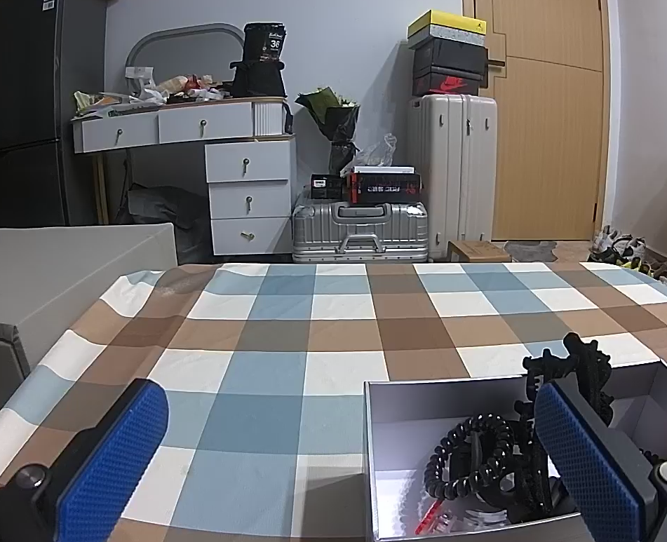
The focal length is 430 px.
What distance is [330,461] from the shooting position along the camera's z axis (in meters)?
0.237

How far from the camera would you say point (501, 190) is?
85.06 inches

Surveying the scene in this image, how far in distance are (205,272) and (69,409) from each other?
28.7 cm

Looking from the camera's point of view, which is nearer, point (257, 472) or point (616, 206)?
point (257, 472)

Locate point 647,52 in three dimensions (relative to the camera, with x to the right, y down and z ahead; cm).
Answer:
(165.8, -115.9, 162.9)

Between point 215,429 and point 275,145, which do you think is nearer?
point 215,429

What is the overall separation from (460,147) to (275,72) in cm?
79.3

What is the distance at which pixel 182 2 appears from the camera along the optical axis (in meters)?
1.780

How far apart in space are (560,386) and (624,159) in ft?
8.497

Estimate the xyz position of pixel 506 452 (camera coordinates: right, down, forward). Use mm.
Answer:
(77, 83, 172)

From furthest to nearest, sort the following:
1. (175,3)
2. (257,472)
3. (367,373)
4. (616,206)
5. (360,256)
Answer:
1. (616,206)
2. (175,3)
3. (360,256)
4. (367,373)
5. (257,472)

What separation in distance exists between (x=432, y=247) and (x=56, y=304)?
4.960 ft

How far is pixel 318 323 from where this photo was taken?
0.412m

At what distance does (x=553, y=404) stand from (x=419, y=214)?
4.625ft

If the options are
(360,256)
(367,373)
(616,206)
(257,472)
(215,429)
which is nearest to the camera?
(257,472)

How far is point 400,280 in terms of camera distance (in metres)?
0.520

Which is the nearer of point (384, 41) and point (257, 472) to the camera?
point (257, 472)

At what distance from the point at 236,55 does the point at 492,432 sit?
6.710ft

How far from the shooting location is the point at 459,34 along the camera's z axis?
153.1 cm

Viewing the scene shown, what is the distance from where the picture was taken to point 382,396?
0.672 ft

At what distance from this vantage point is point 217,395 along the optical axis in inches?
11.74

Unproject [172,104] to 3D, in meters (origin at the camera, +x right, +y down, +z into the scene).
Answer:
(-0.648, -0.656, 1.548)

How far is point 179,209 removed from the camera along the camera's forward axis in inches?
73.80
